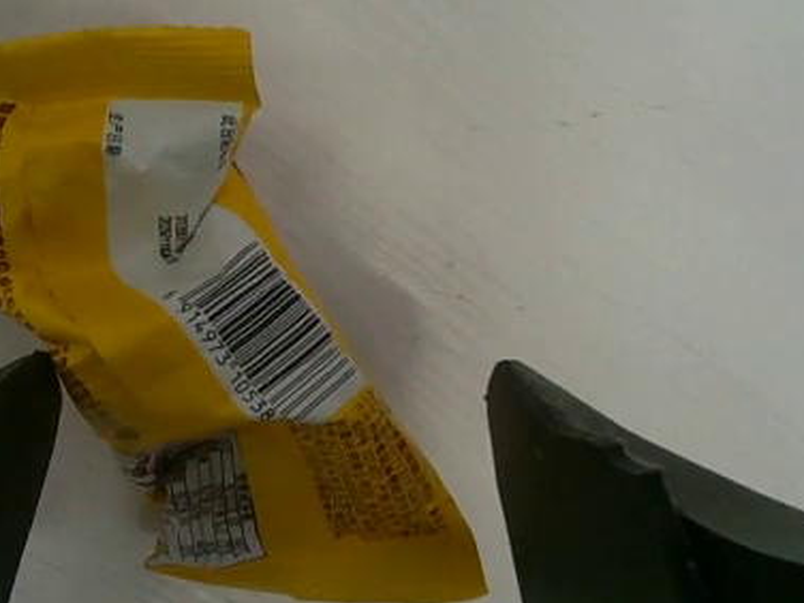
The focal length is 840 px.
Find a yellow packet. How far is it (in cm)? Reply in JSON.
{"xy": [157, 315], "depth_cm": 12.9}
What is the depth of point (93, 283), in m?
0.130
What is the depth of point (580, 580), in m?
0.103
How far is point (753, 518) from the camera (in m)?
0.079
